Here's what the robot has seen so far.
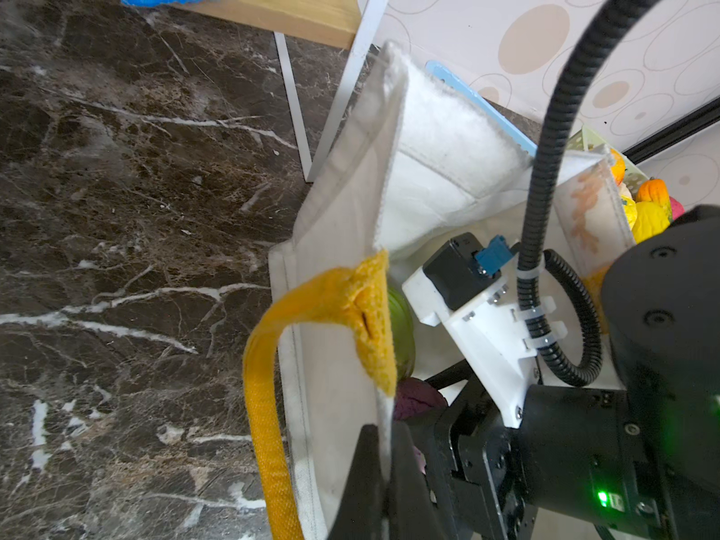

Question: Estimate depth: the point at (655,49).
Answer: 46.9 centimeters

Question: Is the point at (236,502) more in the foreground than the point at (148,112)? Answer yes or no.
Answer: Yes

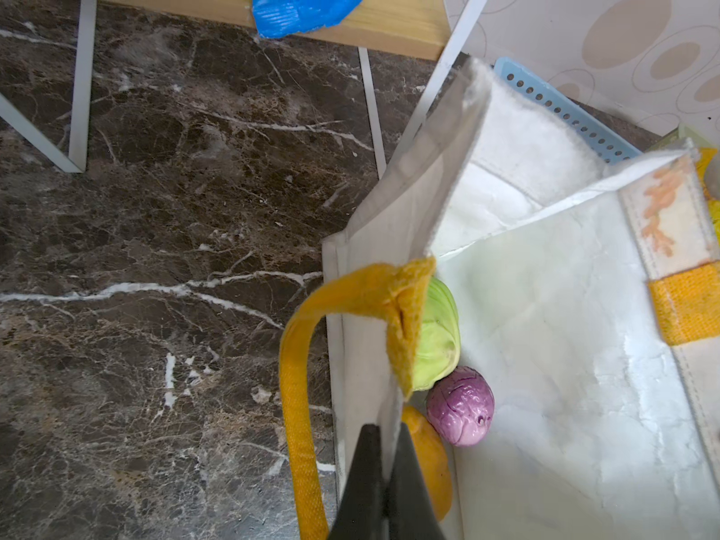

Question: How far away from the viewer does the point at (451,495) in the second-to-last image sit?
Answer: 14.7 centimeters

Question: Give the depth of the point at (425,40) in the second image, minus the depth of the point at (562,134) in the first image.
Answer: 10.8 centimeters

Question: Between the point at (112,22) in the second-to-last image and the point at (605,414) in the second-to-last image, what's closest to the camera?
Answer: The point at (605,414) in the second-to-last image

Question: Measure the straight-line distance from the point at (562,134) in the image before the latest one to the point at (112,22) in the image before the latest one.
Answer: 41.3 centimeters

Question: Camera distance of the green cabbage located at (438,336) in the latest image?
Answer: 23.2 centimeters

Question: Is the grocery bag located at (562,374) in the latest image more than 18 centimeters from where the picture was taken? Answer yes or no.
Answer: Yes

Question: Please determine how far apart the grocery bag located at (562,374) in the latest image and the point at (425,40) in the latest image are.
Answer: 24.8 centimeters

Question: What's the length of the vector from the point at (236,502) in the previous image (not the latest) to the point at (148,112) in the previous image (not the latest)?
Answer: 32.5 centimeters

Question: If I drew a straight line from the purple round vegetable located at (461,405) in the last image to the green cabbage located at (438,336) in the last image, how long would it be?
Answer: 6.2 centimeters

